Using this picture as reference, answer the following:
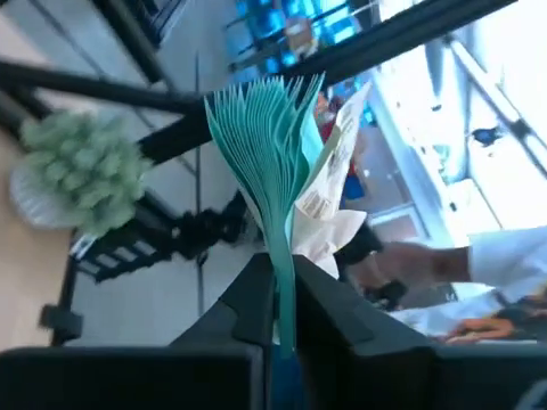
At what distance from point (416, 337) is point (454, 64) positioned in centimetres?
464.7

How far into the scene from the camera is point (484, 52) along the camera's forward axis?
380.5 centimetres

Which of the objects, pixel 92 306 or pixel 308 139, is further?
pixel 92 306

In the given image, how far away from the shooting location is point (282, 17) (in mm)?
5303

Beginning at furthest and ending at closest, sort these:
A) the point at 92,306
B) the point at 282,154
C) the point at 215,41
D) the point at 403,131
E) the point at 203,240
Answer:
the point at 215,41 → the point at 403,131 → the point at 92,306 → the point at 203,240 → the point at 282,154

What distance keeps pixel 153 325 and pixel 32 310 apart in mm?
1506

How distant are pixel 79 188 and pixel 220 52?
5.26 metres

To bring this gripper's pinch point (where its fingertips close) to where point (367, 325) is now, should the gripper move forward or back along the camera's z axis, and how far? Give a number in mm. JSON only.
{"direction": "back", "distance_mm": 44}

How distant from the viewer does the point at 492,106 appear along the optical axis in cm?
383.6

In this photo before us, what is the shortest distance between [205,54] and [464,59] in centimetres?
286.7

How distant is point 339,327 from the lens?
0.213 feet

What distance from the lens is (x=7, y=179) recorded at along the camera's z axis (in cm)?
41.0

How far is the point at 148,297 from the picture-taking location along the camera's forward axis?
181.8cm

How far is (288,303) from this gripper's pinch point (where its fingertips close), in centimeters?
1.6

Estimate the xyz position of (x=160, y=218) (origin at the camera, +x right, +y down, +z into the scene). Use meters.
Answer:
(-0.208, 0.024, 0.662)

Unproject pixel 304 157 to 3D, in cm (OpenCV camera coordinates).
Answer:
(0.8, -1.3, 10.3)

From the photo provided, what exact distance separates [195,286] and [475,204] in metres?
3.62

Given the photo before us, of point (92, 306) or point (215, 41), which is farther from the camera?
point (215, 41)

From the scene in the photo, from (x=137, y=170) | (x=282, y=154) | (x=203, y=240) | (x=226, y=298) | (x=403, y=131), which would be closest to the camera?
(x=226, y=298)

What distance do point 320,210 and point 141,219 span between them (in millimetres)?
553

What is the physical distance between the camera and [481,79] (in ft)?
12.55

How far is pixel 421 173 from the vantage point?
455.8 cm

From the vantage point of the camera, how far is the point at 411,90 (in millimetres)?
4379

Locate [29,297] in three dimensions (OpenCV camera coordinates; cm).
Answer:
(-26.9, 10.2, 38.4)

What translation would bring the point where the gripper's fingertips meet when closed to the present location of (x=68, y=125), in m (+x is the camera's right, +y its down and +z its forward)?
(-0.223, -0.105, 0.272)

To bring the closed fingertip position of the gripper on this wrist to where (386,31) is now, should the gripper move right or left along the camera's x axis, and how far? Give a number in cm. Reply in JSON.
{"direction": "right", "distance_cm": 12.8}

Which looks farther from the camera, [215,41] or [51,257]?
[215,41]
